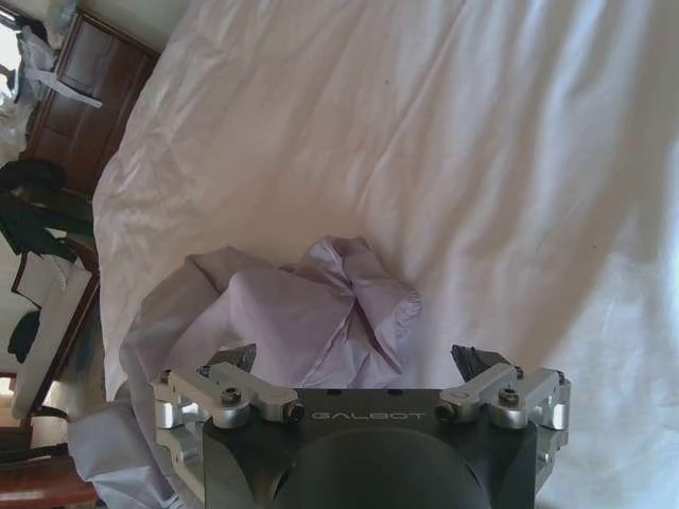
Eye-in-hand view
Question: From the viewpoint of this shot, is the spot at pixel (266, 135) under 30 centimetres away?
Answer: No

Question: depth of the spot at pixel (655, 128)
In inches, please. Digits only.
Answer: 10.6

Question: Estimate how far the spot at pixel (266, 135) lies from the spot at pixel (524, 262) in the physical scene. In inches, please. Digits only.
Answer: 19.3

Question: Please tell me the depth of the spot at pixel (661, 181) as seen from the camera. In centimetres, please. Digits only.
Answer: 25.9

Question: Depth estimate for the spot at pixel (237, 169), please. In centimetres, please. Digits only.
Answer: 73.3

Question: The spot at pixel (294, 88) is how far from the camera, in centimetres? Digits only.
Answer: 64.6

